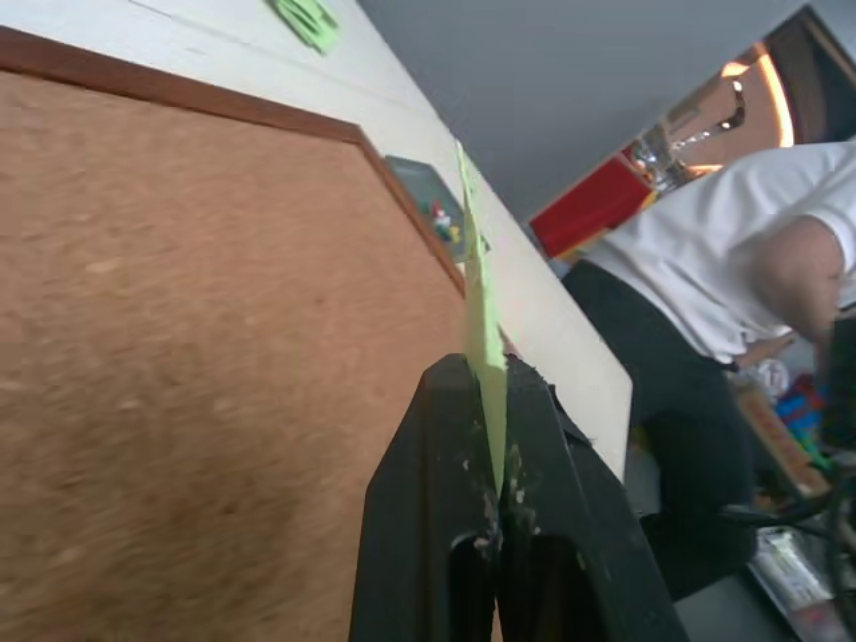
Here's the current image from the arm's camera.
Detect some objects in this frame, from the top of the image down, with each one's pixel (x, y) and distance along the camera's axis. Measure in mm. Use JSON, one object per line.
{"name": "gray tray", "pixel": [423, 182], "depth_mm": 424}
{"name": "cork board", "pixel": [216, 332], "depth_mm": 163}

